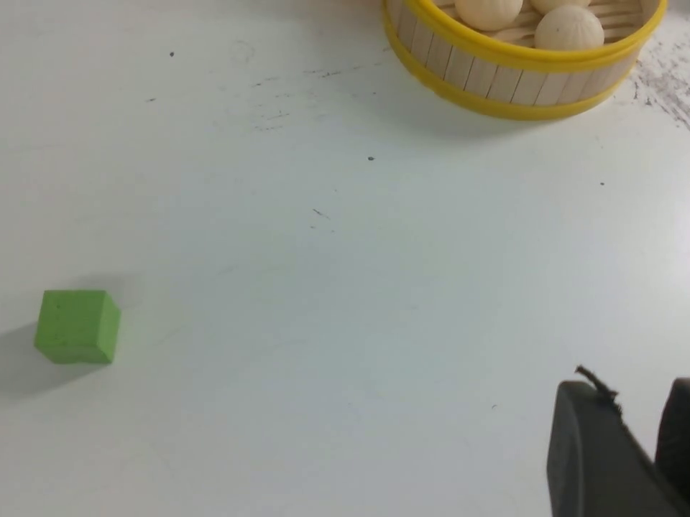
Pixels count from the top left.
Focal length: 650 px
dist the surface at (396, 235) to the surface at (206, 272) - 0.132 meters
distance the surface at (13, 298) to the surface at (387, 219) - 0.249 meters
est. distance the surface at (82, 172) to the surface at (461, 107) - 0.287 meters
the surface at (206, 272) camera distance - 0.439 meters
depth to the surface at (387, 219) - 0.464 meters
